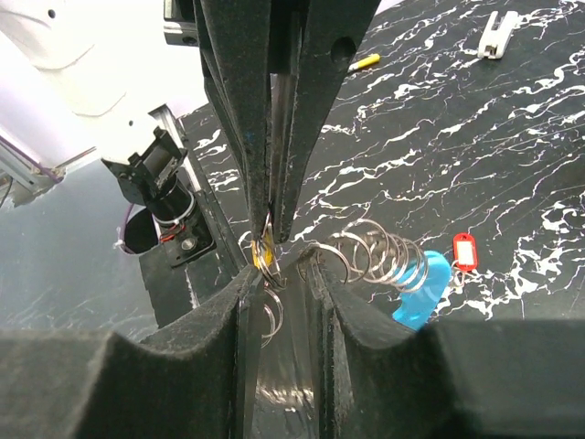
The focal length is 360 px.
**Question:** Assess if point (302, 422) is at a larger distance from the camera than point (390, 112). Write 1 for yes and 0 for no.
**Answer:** 0

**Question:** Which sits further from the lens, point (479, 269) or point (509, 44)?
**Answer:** point (509, 44)

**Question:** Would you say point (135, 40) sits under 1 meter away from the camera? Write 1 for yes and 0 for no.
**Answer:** 1

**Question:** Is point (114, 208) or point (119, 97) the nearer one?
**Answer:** point (119, 97)

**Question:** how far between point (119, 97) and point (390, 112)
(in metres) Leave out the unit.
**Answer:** 0.389

